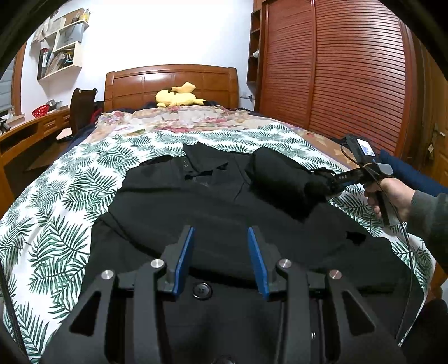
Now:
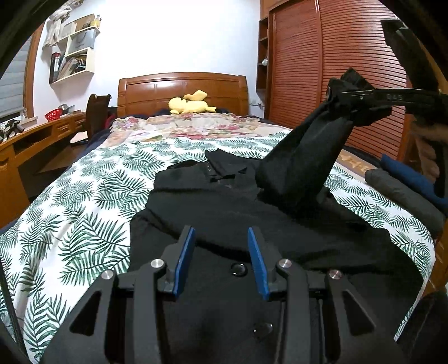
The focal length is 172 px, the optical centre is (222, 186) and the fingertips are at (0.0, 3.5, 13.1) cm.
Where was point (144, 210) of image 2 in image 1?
[106, 213]
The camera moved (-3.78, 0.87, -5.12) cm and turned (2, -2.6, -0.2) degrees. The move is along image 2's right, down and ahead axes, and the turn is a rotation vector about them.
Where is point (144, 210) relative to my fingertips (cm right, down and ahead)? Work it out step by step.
In image 1: (106, 213)
Lens distortion: too large to triangulate
Estimated depth ≈ 29.9 cm
Right of the camera ≈ -14.9 cm
Down from the camera ≈ 4.5 cm
From the fingertips = (right, down, depth) − fingertips = (-14.9, 4.5, 29.9) − (0.0, 3.5, 13.1) = (-14.9, 1.0, 16.8) cm
Would the fingertips close on that exact spot? no
